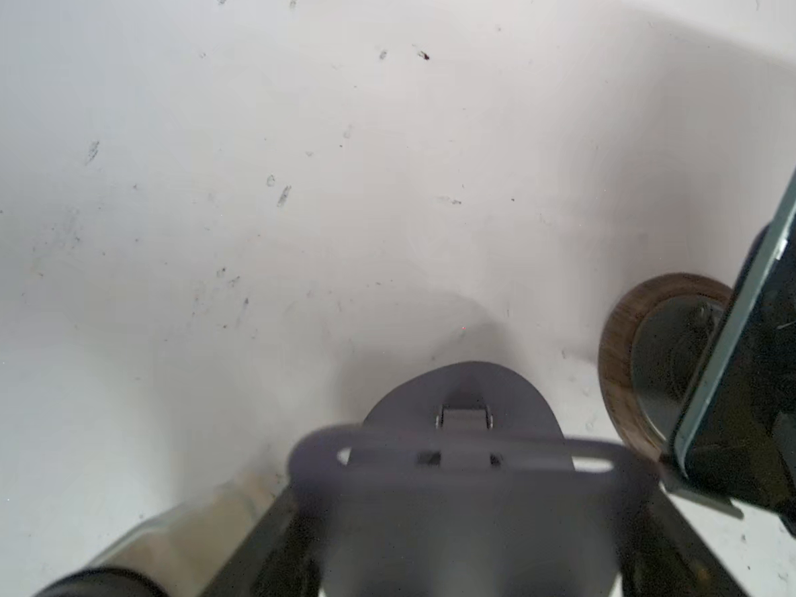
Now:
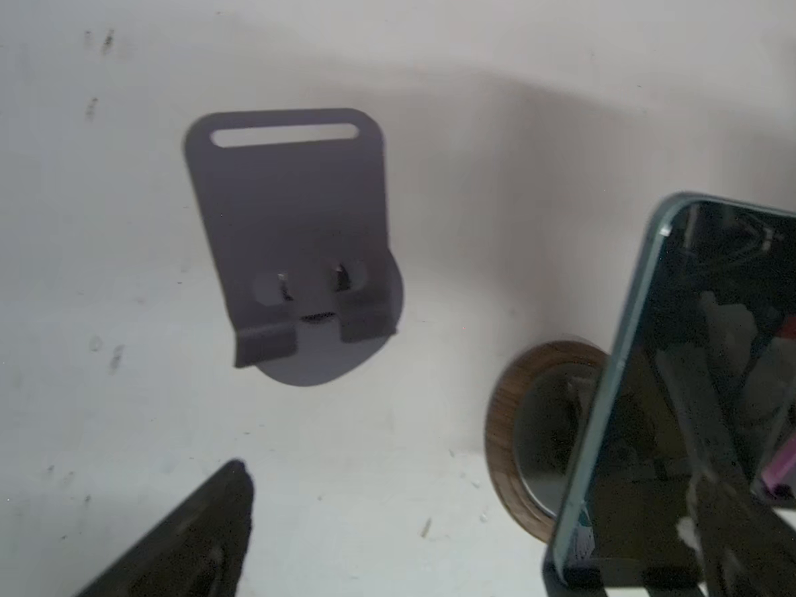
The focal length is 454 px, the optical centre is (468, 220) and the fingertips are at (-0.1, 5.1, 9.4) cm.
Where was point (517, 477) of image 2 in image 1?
[631, 391]
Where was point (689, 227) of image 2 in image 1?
out of view
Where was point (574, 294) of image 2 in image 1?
[713, 230]
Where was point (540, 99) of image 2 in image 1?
[694, 40]
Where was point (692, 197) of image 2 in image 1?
out of view
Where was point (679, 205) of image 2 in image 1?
out of view
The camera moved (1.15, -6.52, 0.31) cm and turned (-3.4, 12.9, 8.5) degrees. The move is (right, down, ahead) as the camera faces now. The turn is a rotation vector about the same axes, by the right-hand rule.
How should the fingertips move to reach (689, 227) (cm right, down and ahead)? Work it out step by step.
Same point in image 1: out of view, so can't triangulate
Estimated depth ≈ 13.8 cm
Right of the camera = (x - centre x) * depth / focal length = (689 - 468) * 13.8 / 454 = 6.7 cm
Down from the camera = (y - centre y) * depth / focal length = (227 - 220) * 13.8 / 454 = 0.2 cm
Offset = (right, down, depth) - fingertips = (6.7, 0.2, 13.8) - (-0.1, 5.1, 9.4) = (6.8, -4.9, 4.4) cm
Would closing now pinch that exact spot? no
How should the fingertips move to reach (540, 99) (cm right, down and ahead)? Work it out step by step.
Same point in image 1: (694, 40)
Lens distortion: small
Corrected for the turn = (694, 40) rotated by (3.4, -12.9, -8.5) degrees = (553, 0)
Parallax in y = 0 - 99 = -99 px
Pixels from centre = 0 - 220 = -220 px
Depth = (focal length * move down - pixels from centre * move ahead) / parallax = (454 * (-6.52) - (-220) * 0.31) / (-99) = (-2960.08 - (-68.2)) / (-99) = -2891.88 / (-99) = 29.2 cm
Right of the camera ≈ 4.6 cm
Down from the camera ≈ -7.3 cm
Offset = (right, down, depth) - fingertips = (4.6, -7.3, 29.2) - (-0.1, 5.1, 9.4) = (4.7, -12.4, 19.8) cm
Would closing now pinch that exact spot? no
